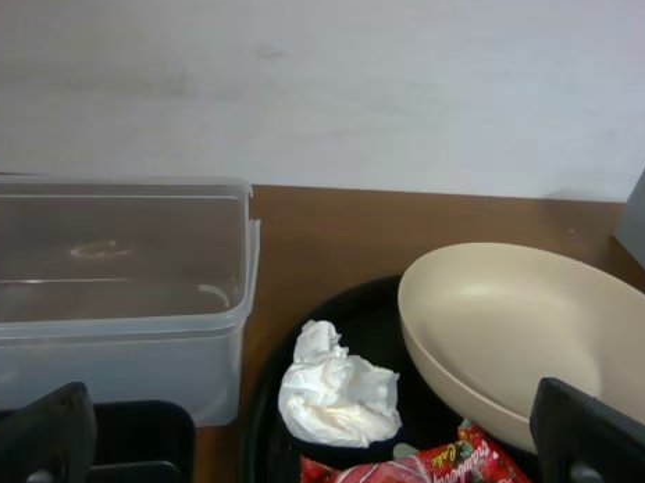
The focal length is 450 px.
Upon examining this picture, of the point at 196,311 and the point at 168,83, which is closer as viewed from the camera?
the point at 196,311

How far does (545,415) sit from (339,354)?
0.215m

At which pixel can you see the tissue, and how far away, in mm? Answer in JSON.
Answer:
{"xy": [341, 403], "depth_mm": 289}

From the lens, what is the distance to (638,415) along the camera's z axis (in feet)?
1.004

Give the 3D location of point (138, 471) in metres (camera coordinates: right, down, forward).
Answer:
(-0.104, 0.130, 0.252)

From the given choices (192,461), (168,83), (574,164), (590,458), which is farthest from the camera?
(574,164)

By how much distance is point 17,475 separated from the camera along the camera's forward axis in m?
0.071

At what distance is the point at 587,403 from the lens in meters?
0.079

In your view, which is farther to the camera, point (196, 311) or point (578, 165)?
point (578, 165)

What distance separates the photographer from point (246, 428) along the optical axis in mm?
272

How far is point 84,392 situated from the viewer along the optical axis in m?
0.091

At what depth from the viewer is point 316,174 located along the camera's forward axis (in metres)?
0.627

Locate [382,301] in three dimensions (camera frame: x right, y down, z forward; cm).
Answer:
(5.3, 5.4, 40.1)

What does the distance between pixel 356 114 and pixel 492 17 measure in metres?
0.195

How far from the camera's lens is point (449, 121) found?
595 millimetres

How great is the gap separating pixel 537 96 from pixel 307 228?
0.345m

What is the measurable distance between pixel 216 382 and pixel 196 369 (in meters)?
0.018

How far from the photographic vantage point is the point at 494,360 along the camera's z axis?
13.91 inches
